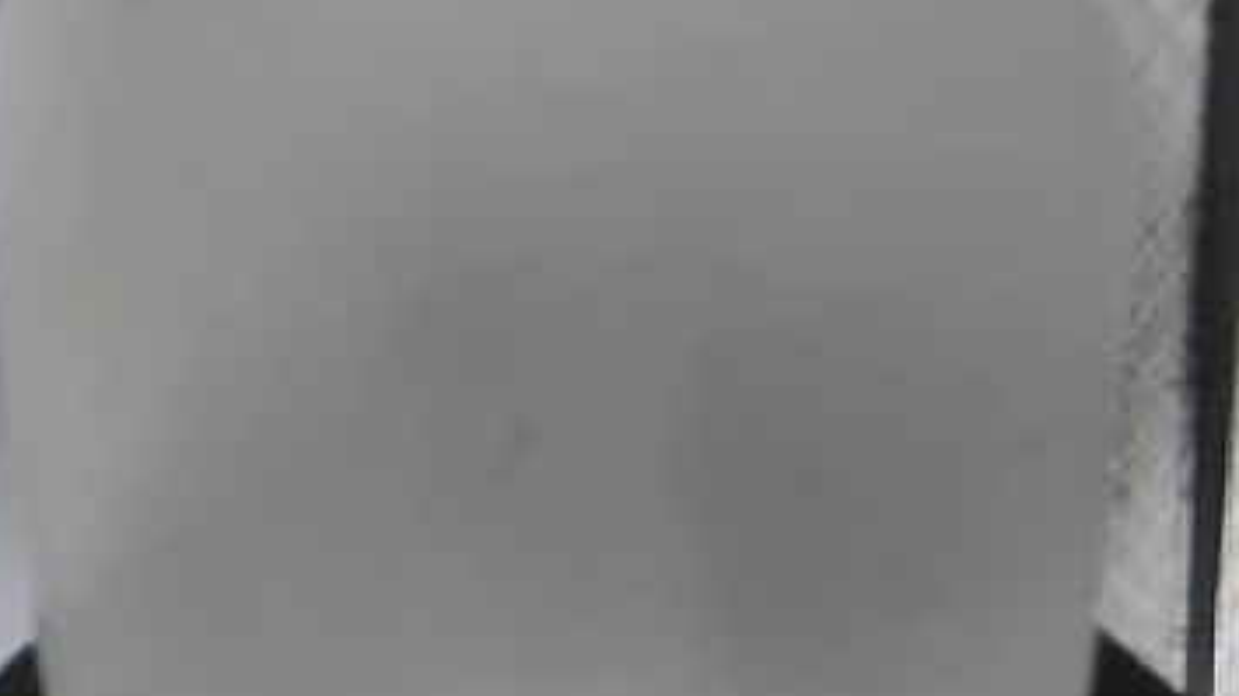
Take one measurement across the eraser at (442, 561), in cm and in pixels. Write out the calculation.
Physical size ≈ 6.0 cm
Opposite edges: (33, 561), (1097, 561)
Size in pixels = 1097 - 33 = 1064 px
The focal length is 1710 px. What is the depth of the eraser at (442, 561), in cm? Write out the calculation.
Depth = focal length * physical size / size in pixels = 1710 * 6.0 / 1064 = 9.6 cm
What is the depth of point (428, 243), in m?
0.09
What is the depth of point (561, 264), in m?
0.09
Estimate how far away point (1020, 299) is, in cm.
9.2
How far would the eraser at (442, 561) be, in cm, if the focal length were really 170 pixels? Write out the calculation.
Depth = focal length * physical size / size in pixels = 170 * 6.0 / 1064 = 1.0 cm
